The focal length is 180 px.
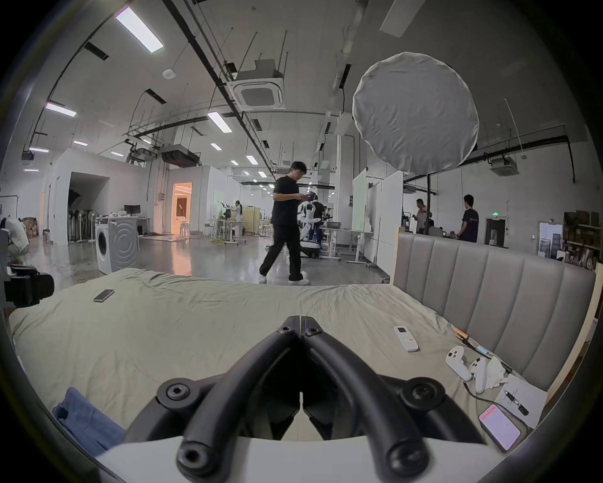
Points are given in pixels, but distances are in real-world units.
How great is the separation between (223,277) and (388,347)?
8.157 ft

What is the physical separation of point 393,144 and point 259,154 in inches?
288.78

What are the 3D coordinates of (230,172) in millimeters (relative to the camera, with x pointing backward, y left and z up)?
(-7129, 3141, 3047)

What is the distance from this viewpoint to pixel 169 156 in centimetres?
507.7

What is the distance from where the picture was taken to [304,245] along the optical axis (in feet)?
13.283

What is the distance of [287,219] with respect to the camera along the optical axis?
2326 mm

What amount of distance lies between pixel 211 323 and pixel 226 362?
21.1cm

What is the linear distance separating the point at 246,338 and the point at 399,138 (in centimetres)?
134.1

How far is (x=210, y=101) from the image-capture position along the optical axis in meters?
3.745

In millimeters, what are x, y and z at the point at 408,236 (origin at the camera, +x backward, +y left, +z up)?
(-925, -622, 32)

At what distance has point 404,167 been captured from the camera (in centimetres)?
104.8

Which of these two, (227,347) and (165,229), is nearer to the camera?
(227,347)

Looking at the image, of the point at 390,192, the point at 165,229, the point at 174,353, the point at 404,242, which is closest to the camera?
the point at 174,353

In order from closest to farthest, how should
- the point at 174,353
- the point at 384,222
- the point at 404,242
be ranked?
the point at 174,353
the point at 404,242
the point at 384,222

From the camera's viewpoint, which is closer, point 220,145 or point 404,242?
point 404,242

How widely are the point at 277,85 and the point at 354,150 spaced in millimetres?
4138

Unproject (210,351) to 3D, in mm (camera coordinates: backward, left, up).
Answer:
(-411, 265, -317)

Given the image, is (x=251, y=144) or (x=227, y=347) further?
(x=251, y=144)

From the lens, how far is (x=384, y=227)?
3069mm

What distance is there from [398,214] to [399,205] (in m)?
0.143

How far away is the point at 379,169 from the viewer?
6.458 metres

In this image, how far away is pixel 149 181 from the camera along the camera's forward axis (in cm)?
532.8

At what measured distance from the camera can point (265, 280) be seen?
2.430m
